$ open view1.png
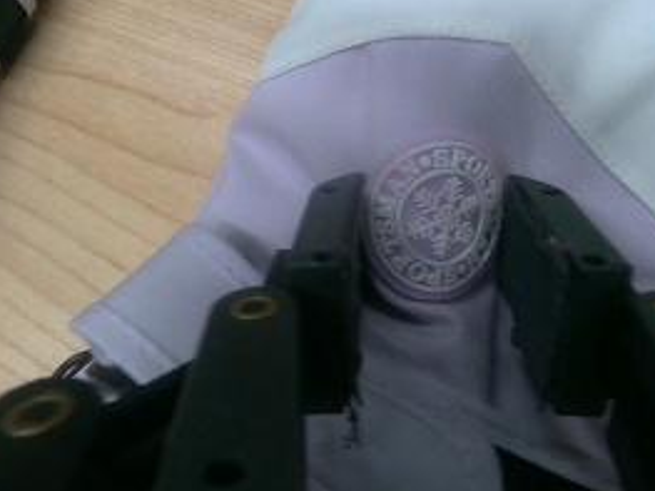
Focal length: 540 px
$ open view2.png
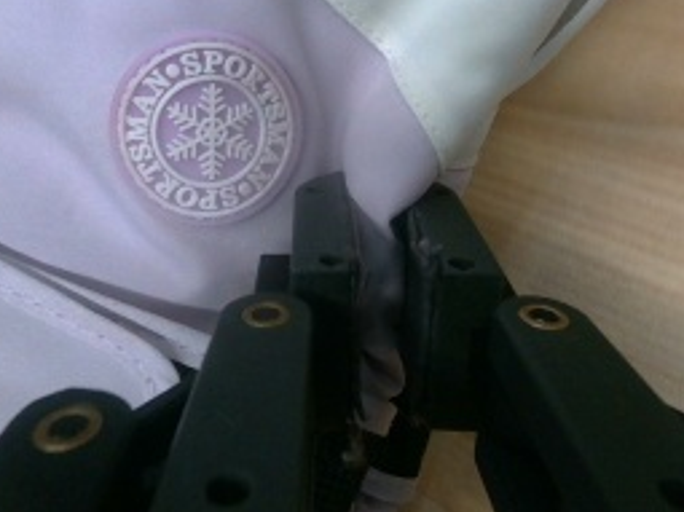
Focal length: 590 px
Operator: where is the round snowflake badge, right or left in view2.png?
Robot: Left
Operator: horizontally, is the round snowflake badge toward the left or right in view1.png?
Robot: Right
